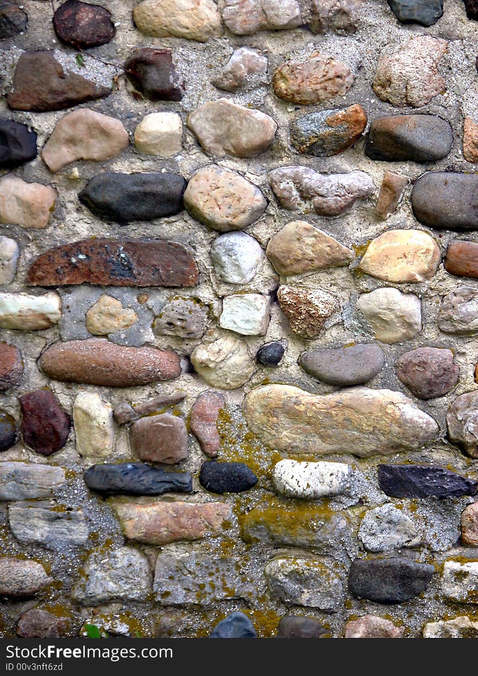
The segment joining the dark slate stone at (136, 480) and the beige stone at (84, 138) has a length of 1.9 feet.
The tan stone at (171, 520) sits 5.0 feet from the camera.
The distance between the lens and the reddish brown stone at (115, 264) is 5.0 feet.
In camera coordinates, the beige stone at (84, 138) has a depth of 4.9 feet.
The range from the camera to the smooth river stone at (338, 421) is 5.0 feet.
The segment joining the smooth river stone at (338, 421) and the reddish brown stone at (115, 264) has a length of 1.5 feet.
